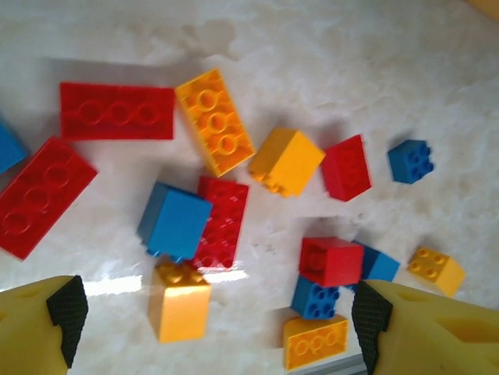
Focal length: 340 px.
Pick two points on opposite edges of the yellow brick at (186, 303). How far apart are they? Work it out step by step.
True size ≈ 4.2 cm
Opposite edges: (149, 299), (208, 306)
Apparent size = √((208 − 149)² + (306 − 299)²) = 59 px
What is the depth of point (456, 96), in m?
0.349
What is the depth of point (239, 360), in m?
0.283
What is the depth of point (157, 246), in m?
0.206
